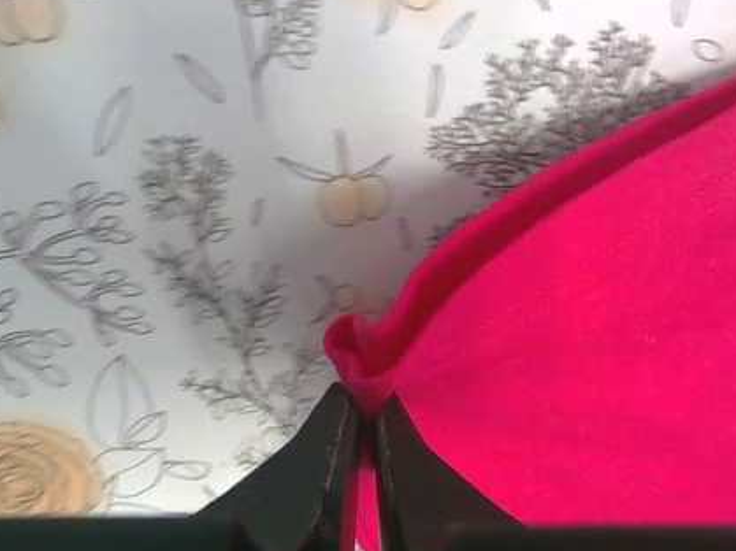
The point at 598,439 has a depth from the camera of 16.5 centimeters.
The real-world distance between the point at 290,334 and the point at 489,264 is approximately 4.8 centimeters.
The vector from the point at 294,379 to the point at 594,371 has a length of 7.0 centimeters.
